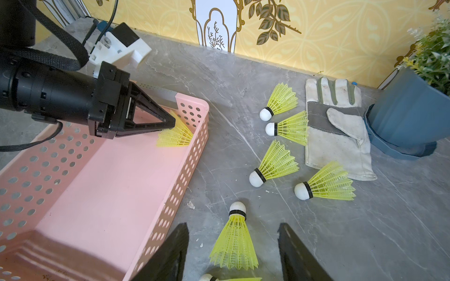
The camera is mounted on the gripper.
Q1. Which one is closer to the fingertips here, the shuttlecock at (234,243) or the white work glove at (338,136)?
A1. The shuttlecock is closer.

